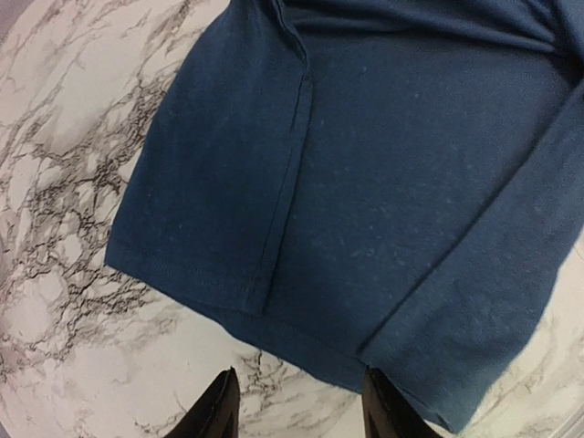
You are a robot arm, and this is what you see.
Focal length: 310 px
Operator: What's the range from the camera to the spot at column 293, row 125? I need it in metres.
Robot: 0.180 metres
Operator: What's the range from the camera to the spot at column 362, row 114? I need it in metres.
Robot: 0.174 metres
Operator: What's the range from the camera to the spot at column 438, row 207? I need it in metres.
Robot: 0.170 metres
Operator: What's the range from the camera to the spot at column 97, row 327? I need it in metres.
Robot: 0.189 metres
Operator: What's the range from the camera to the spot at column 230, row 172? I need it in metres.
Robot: 0.182 metres
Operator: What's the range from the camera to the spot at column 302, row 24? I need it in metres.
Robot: 0.179 metres
